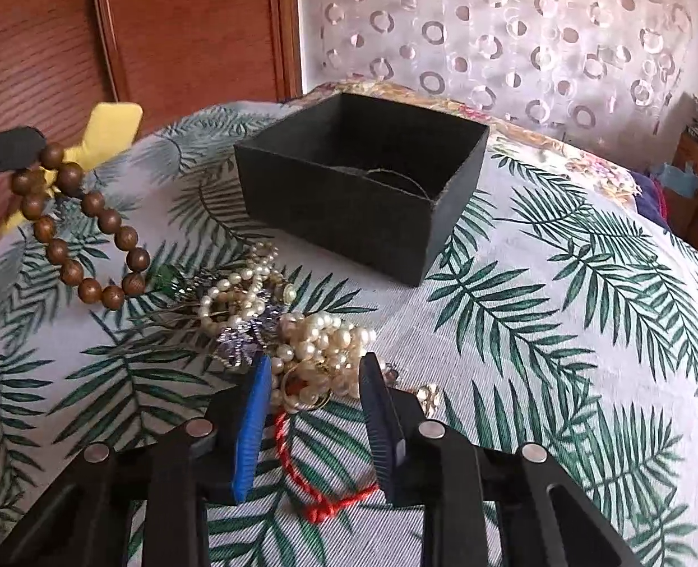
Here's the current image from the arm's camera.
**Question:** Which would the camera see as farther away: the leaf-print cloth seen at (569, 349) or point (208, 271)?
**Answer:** Point (208, 271), I'd say.

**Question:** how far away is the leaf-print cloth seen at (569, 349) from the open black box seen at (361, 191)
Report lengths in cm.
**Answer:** Best guess: 14.0 centimetres.

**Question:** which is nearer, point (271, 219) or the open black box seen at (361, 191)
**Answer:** The open black box seen at (361, 191) is closer.

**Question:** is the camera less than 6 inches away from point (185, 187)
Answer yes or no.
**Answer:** no

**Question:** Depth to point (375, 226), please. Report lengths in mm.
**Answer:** About 172 millimetres from the camera.

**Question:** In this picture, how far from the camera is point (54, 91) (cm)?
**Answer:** Roughly 49.4 centimetres from the viewpoint.

